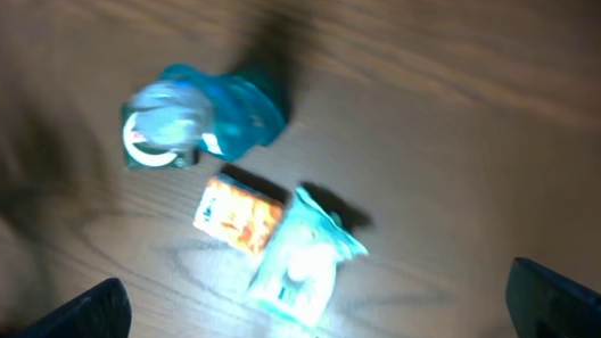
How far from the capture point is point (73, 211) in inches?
15.66

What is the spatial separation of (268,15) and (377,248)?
244 millimetres

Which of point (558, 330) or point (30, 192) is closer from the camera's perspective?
point (558, 330)

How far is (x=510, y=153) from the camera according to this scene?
33.1cm

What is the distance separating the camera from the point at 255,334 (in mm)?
396

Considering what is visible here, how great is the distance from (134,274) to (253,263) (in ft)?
0.439

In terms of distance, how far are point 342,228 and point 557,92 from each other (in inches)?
8.95

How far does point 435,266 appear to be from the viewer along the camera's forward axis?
0.359 m

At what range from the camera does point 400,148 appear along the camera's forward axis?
343 millimetres

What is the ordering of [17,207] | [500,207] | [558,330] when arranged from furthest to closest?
[17,207] → [500,207] → [558,330]

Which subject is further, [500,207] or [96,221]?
[96,221]

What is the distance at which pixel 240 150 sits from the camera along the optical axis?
0.799 ft

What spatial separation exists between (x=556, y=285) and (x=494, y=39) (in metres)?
0.302

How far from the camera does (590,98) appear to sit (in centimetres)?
31.5

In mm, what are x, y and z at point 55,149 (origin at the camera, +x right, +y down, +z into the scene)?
(-257, -20, 388)

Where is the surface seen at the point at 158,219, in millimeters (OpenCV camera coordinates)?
(-147, 52, 387)

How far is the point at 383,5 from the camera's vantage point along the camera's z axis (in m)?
0.322

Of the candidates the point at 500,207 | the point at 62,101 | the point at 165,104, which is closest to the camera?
the point at 165,104

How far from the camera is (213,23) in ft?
1.128

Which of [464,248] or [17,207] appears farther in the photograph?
[17,207]

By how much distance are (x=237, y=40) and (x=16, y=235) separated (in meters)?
0.329

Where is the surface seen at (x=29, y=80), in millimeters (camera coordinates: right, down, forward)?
(-277, -91, 378)

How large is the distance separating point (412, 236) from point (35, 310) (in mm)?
430
